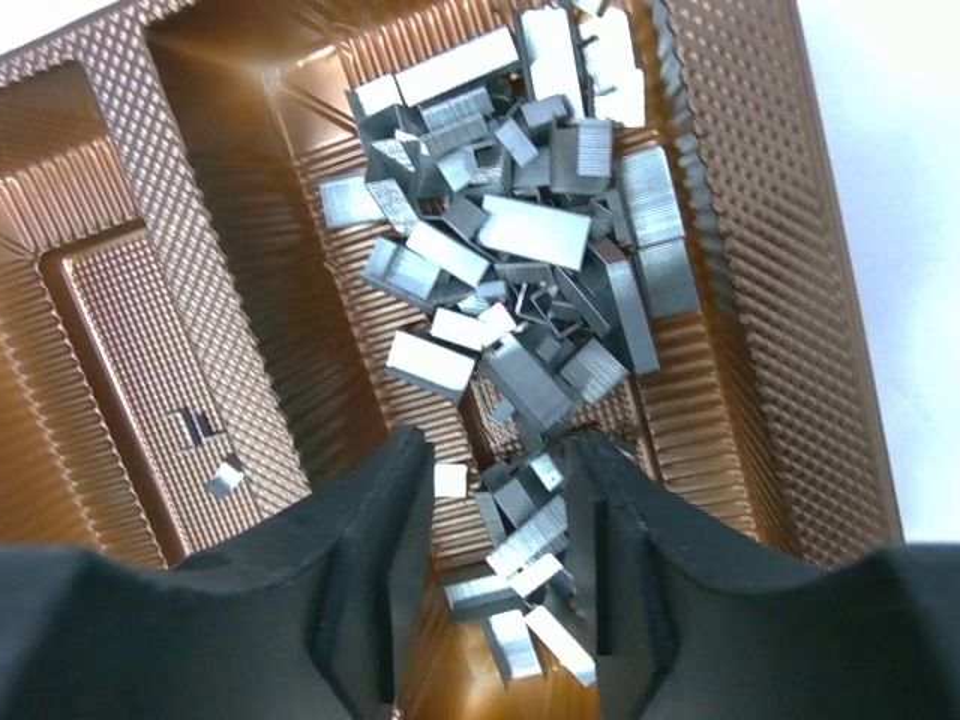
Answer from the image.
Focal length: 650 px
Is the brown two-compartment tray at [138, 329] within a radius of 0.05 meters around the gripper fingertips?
No
